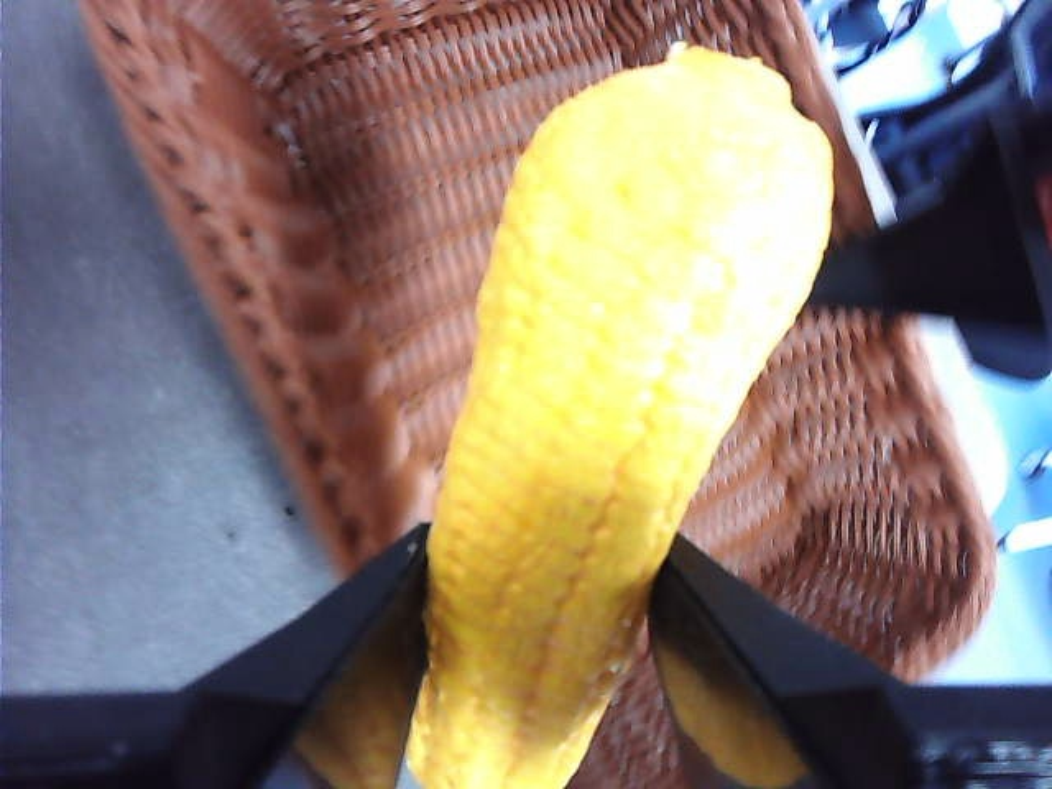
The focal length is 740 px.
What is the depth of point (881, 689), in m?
0.07
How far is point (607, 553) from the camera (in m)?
0.10
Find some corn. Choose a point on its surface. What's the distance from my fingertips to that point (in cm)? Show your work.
Where the fingertips would meet: pixel (537, 546), depth ≈ 13.3 cm
Corn: pixel (659, 245), depth ≈ 8.3 cm
Ahead = object depth - fingertip depth = 8.3 - 13.3 = -5.0 cm
Right of the fingertips ≈ 1.4 cm
Down from the fingertips ≈ -4.4 cm
Distance = √(ahead² + right² + down²) = √((-5.0)² + 1.4² + (-4.4)²) = 6.8 cm
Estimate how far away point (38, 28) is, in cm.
31.6
